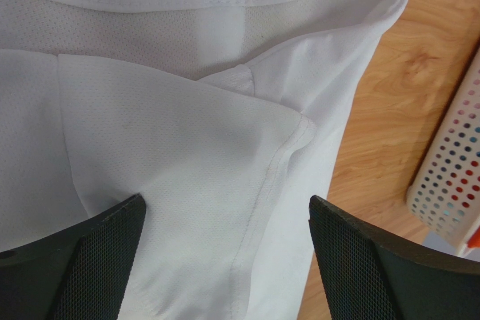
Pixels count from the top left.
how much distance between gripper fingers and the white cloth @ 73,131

Something like 7.6 cm.

